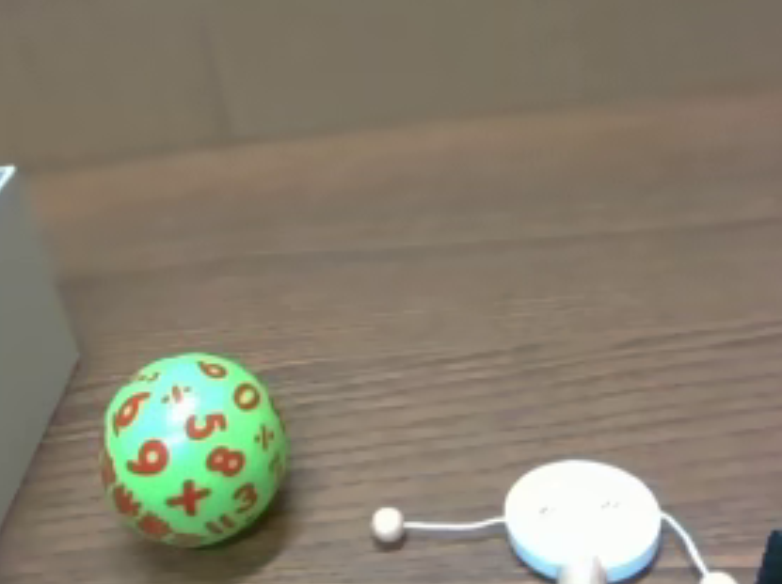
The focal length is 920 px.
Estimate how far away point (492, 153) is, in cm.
56.9
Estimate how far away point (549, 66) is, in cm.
59.4
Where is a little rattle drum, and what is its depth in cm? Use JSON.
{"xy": [580, 517], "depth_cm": 30.4}
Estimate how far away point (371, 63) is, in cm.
59.8
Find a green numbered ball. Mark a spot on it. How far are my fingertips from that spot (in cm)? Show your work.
Where the fingertips would meet: pixel (303, 583), depth ≈ 9.5 cm
Green numbered ball: pixel (196, 435), depth ≈ 29.7 cm
Ahead = object depth - fingertip depth = 29.7 - 9.5 = 20.2 cm
Right of the fingertips ≈ -3.5 cm
Down from the fingertips ≈ 2.6 cm
Straight-line distance = √(ahead² + right² + down²) = √(20.2² + (-3.5)² + 2.6²) = 20.7 cm
